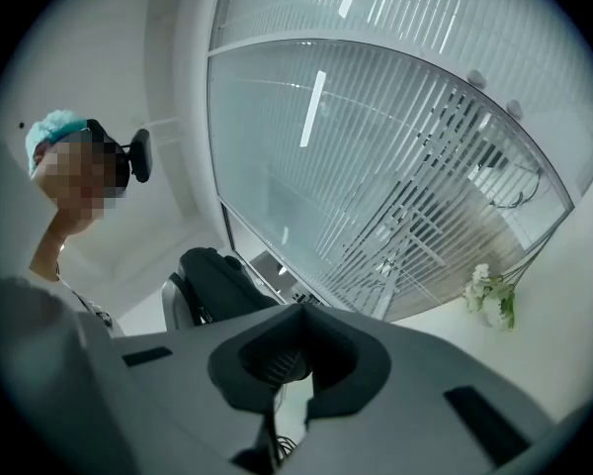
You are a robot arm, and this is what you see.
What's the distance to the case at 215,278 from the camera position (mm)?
107 millimetres
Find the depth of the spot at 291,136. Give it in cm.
46.9 centimetres
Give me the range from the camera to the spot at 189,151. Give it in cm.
122.2 centimetres
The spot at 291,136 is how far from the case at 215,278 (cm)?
53.7 centimetres
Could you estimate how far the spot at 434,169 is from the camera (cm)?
25.3 centimetres
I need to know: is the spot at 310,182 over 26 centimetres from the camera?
Yes
